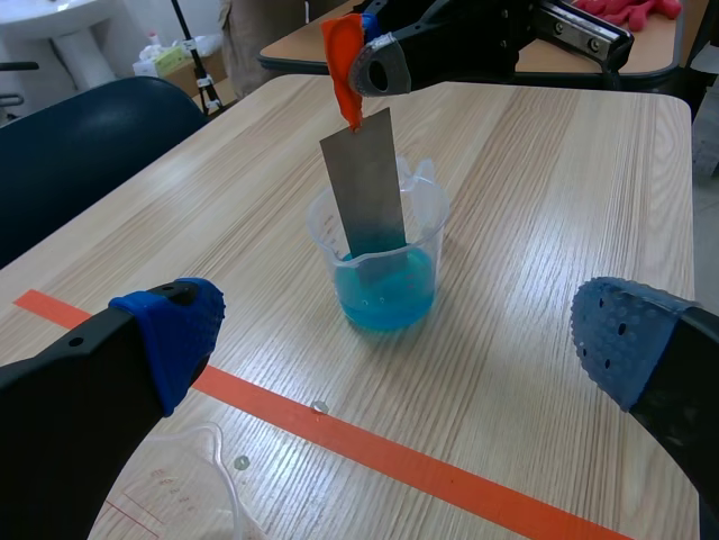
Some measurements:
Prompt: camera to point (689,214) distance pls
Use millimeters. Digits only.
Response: 372

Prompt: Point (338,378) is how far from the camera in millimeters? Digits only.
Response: 303

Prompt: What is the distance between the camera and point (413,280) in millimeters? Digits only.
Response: 295

